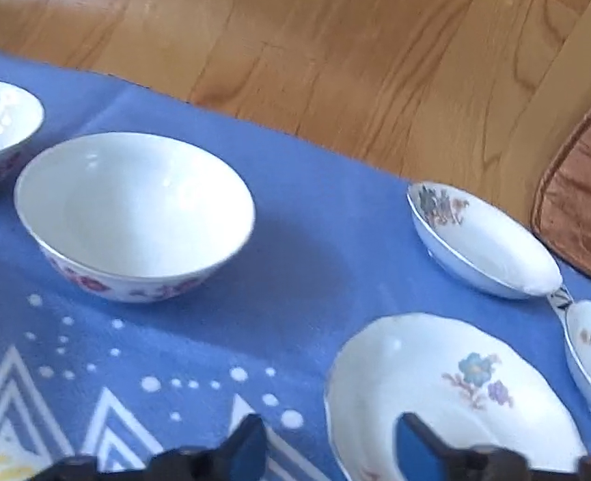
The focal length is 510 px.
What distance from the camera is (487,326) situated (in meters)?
0.262

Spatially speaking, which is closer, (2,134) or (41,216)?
(41,216)

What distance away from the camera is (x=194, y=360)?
18.0 centimetres

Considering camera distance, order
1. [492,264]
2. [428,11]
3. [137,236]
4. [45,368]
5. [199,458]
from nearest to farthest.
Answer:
[199,458]
[45,368]
[137,236]
[492,264]
[428,11]

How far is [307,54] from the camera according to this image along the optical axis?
1.336 ft

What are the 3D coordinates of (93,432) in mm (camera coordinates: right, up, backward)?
(-65, -58, -144)

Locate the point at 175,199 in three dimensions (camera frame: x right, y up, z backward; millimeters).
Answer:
(-52, 18, -217)

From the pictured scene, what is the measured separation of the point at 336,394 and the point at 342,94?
0.307 m

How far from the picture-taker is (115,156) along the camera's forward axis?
0.697 feet

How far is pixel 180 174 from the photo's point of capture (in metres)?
0.218

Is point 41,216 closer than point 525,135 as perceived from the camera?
Yes

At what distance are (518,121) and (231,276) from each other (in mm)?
324

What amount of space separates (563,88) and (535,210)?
0.116 metres

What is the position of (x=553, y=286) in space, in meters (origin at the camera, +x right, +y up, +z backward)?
(0.160, -0.025, -0.287)

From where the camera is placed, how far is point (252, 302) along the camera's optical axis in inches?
8.47

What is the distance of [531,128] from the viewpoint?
1.380 ft

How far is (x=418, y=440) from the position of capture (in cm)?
10.9

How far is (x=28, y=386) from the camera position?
0.145m

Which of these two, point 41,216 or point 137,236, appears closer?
point 41,216

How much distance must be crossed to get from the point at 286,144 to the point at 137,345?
0.725ft

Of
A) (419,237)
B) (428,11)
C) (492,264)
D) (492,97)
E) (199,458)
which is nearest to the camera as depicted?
(199,458)

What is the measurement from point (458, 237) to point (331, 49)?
0.190 metres

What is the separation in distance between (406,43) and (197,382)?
1.099 ft
